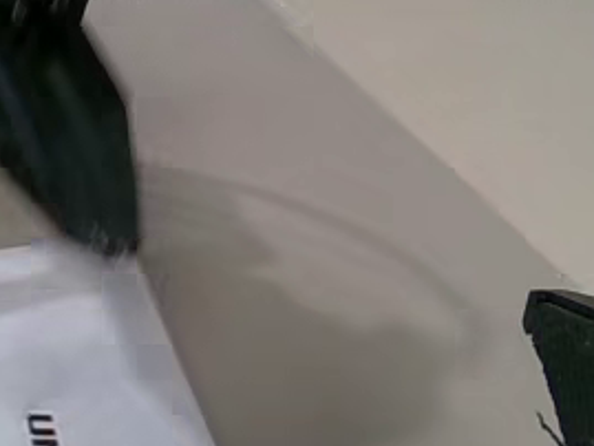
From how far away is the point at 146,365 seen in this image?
25.7cm

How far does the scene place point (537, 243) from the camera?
0.395 meters

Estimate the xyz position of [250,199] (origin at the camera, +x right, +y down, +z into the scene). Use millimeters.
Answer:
(-21, -10, 378)

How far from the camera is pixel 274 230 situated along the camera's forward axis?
1.188 ft

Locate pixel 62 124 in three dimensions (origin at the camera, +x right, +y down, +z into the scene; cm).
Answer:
(-5.1, -2.1, 18.5)

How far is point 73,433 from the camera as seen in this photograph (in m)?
0.228

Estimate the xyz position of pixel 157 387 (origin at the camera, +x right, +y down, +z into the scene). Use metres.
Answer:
(-0.041, 0.048, 0.250)

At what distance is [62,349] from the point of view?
0.835ft

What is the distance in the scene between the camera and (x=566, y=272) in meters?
0.380

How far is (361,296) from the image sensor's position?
33.4cm

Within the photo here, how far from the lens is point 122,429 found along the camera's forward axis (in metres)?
0.234

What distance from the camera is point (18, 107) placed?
0.609ft

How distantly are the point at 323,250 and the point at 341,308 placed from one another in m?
0.037
